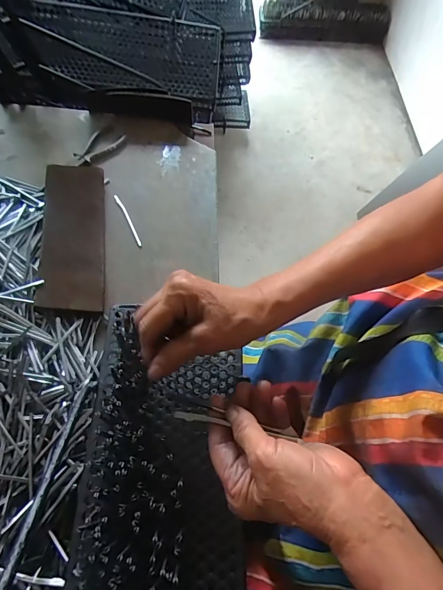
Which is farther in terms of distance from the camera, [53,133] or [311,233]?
[311,233]

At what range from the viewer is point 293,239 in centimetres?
127.4

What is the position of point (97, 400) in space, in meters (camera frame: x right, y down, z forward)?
(-0.122, 0.104, 0.366)

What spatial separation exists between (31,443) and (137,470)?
0.129 m

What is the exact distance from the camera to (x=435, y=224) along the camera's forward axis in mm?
327

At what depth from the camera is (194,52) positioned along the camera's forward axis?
715mm

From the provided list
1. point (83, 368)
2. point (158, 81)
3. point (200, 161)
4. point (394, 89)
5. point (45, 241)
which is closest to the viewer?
point (83, 368)

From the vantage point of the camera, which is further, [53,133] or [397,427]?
[53,133]

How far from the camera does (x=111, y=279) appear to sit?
0.520 m

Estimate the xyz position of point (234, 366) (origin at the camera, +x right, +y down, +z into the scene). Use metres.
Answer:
(0.014, 0.075, 0.384)

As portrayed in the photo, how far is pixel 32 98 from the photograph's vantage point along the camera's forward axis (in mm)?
684

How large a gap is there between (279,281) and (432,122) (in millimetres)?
1606

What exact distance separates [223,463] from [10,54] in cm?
67.7

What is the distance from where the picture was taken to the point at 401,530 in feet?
0.784

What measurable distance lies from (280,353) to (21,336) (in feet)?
1.033

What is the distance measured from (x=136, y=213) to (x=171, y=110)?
0.223 metres

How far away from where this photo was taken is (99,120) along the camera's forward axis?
0.689m

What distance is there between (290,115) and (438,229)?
4.369 feet

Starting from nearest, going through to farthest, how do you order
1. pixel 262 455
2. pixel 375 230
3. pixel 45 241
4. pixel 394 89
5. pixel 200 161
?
pixel 262 455
pixel 375 230
pixel 45 241
pixel 200 161
pixel 394 89

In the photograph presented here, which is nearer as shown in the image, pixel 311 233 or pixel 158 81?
pixel 158 81

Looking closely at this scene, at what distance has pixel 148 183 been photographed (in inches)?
23.66

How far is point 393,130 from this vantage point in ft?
4.815

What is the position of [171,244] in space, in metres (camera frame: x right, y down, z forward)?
(-0.075, -0.075, 0.551)
